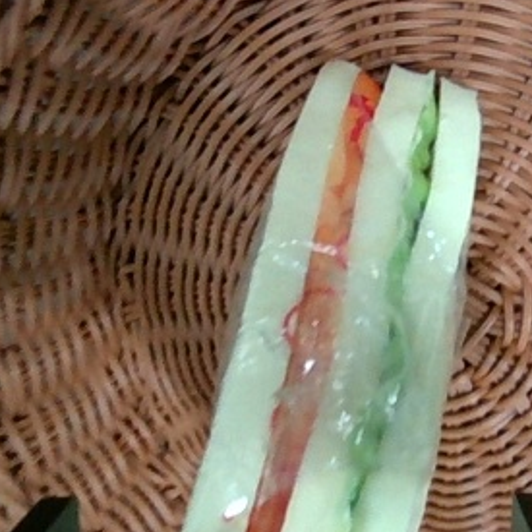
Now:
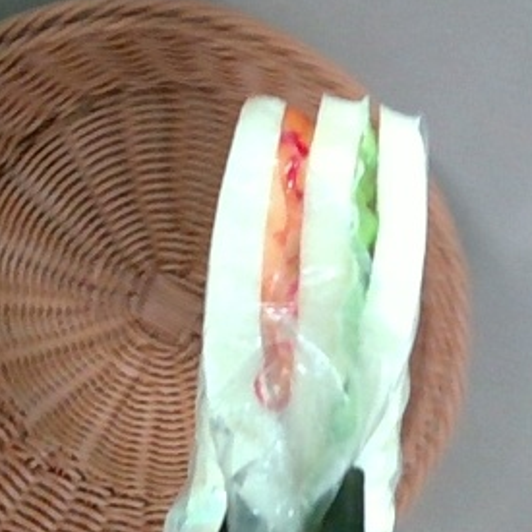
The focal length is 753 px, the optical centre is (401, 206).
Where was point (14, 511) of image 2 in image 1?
out of view
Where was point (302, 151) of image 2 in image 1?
moved
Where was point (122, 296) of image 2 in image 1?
hidden
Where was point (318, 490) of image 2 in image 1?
moved
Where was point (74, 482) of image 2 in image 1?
hidden
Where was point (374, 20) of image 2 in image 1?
out of view
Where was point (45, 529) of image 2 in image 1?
out of view
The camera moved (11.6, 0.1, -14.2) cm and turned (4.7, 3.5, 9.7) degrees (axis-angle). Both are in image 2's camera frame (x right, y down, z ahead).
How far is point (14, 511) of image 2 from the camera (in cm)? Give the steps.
In image 1: out of view, so can't triangulate
Depth by eye ≈ 37.1 cm
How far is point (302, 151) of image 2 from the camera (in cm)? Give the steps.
In image 1: it moved, so can't triangulate
Depth by eye ≈ 17.6 cm
